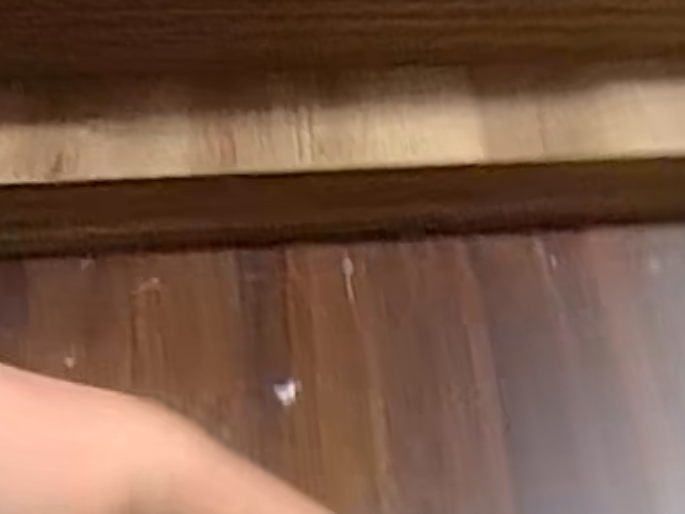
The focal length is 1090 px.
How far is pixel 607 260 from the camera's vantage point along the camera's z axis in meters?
0.654

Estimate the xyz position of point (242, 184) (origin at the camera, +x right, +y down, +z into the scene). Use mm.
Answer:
(-57, -42, 623)

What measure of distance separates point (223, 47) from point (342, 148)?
0.316 feet

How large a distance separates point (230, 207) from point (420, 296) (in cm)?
12.3

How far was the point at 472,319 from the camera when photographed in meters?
0.631

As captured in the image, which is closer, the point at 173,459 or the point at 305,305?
the point at 173,459

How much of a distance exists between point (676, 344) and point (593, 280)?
61mm

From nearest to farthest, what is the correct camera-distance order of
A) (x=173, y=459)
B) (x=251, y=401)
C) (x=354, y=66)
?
(x=173, y=459) < (x=251, y=401) < (x=354, y=66)

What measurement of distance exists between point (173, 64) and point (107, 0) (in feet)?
0.190

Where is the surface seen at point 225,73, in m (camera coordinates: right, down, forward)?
(-0.071, -0.110, 0.659)

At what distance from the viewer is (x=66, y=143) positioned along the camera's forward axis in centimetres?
63.0

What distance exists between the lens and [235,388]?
61.2 cm

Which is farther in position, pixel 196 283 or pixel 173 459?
pixel 196 283

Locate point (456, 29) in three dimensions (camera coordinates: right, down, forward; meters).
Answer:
(0.068, -0.137, 0.656)

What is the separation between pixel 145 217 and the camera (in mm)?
637

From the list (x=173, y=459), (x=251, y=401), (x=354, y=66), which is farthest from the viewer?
(x=354, y=66)

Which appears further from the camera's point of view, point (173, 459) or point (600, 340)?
point (600, 340)

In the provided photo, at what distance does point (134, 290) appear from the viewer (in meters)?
0.641

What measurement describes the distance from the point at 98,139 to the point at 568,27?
0.285 meters

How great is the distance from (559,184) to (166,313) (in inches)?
9.58

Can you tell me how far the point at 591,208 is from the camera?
65.6 centimetres

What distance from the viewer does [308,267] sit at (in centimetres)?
64.7

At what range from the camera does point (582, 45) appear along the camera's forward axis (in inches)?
26.06
